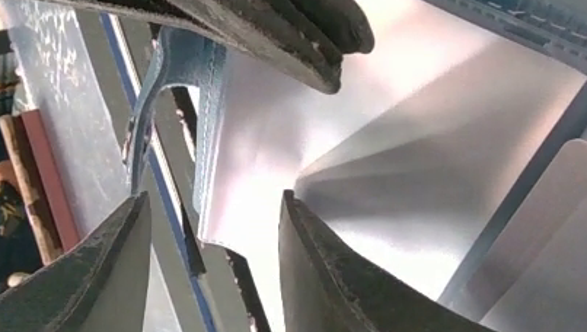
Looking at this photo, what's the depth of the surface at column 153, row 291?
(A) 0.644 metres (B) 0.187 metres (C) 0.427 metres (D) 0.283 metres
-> (C)
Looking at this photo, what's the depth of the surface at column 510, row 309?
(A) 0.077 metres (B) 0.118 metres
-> (B)
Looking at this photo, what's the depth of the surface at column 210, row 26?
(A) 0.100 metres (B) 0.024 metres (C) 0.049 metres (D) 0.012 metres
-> (A)
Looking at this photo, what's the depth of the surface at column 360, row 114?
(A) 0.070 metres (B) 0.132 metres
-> (B)
